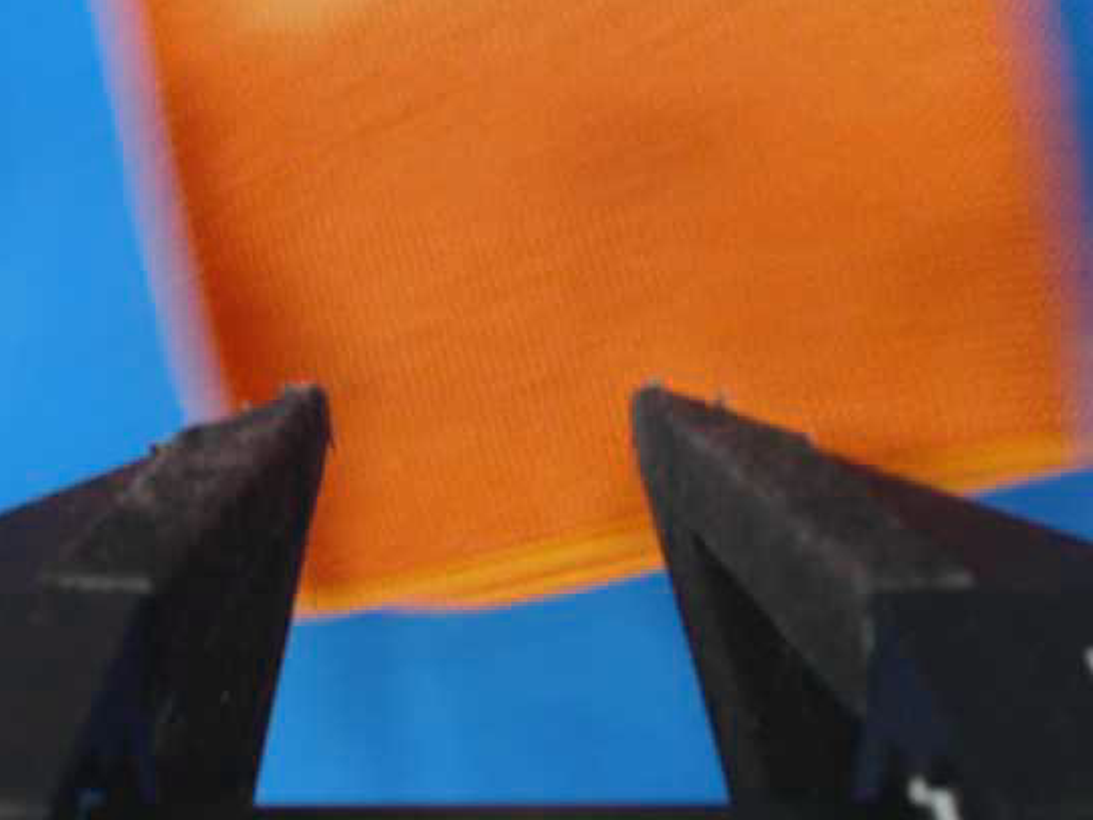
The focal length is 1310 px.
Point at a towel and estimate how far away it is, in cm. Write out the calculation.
Location: (590, 172)
Endpoints: (176, 243), (1055, 126)
Span in pixels = √((1055 − 176)² + (243 − 126)²) = 887 px
True span ≈ 14.9 cm
Depth = focal length × true span ÷ span in pixels = 1310 × 14.9 ÷ 887 = 22.0 cm
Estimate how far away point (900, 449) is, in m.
0.21
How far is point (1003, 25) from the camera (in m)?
0.20
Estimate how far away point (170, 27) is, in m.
0.24
